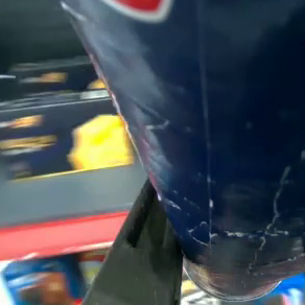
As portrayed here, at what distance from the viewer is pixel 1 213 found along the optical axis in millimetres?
441

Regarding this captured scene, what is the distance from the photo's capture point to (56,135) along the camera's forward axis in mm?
453

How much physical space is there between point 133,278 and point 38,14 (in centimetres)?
56.9

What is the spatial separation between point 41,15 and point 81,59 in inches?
3.85

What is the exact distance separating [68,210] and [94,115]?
0.117 meters

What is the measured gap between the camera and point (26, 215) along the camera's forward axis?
0.433m

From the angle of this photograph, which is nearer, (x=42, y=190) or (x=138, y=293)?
(x=138, y=293)

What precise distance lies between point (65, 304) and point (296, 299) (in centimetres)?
48.0

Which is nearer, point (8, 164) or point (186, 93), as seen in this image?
point (186, 93)

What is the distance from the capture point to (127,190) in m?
0.450

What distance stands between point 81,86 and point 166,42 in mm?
531

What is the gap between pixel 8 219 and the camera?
0.431 metres

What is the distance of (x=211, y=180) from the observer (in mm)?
53

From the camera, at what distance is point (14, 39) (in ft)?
1.942

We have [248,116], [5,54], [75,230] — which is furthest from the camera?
[5,54]

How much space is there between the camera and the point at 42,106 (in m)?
0.433

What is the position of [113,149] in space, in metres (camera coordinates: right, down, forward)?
(-0.047, -0.004, 0.470)

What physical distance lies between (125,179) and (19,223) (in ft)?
0.428

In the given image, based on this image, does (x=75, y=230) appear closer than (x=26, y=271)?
Yes

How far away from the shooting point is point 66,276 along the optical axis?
72.6 centimetres

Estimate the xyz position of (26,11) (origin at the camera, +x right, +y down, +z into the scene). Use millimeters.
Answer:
(-180, -209, 569)

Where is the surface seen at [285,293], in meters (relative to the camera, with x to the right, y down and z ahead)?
(0.252, 0.267, 0.620)

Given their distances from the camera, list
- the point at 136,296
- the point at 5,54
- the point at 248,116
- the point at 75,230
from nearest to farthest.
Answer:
the point at 248,116
the point at 136,296
the point at 75,230
the point at 5,54
